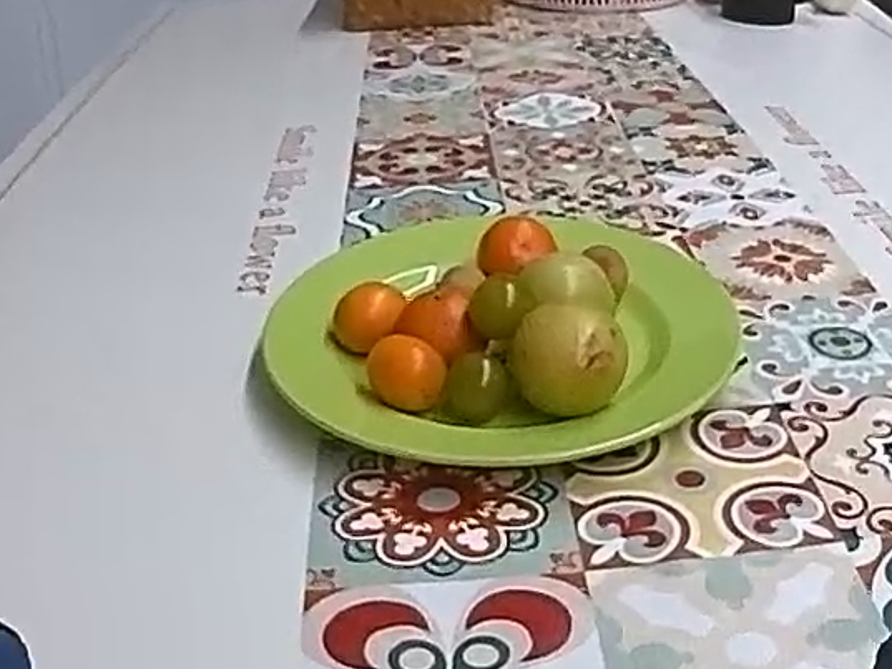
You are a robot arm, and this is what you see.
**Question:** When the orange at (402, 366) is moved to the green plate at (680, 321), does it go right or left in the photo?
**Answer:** right

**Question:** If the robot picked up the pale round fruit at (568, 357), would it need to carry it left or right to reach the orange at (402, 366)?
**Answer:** left

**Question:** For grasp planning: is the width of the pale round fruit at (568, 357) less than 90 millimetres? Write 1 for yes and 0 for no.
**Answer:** 1

